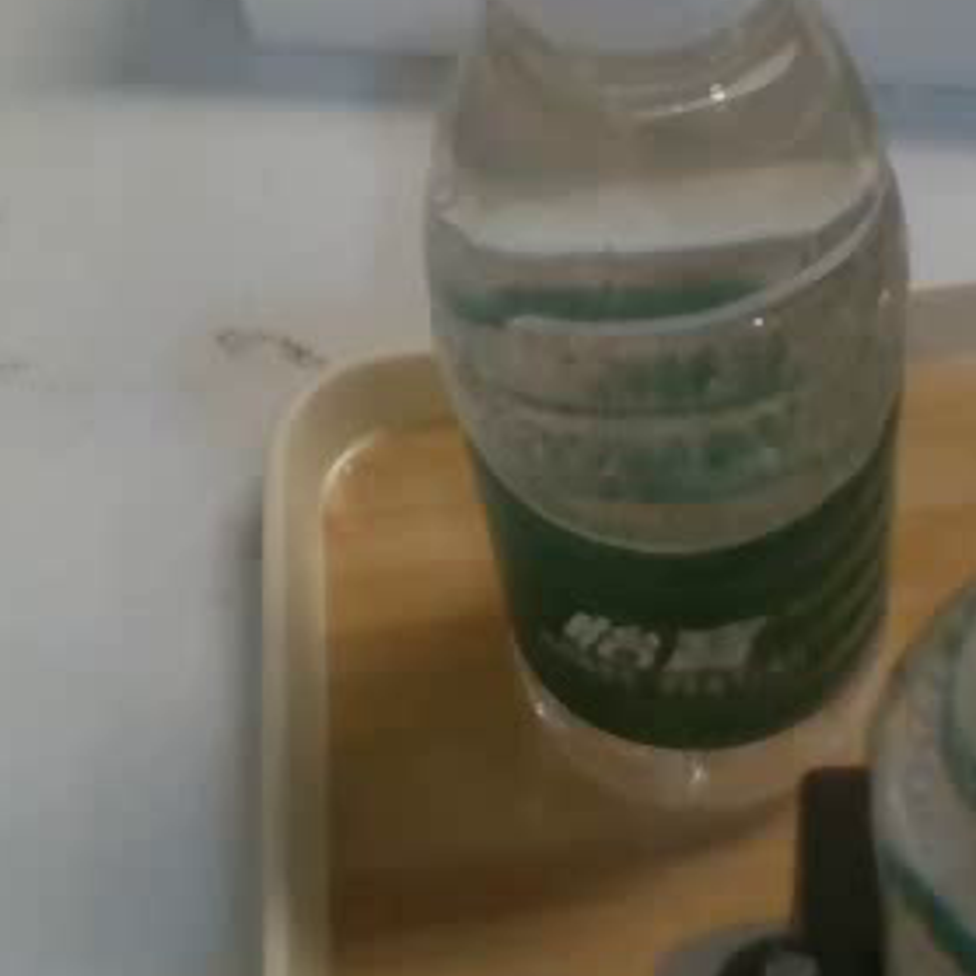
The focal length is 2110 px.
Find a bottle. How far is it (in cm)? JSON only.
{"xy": [669, 225], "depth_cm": 22.3}
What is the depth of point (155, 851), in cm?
35.5
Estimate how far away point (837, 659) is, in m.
0.312
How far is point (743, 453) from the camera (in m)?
0.253
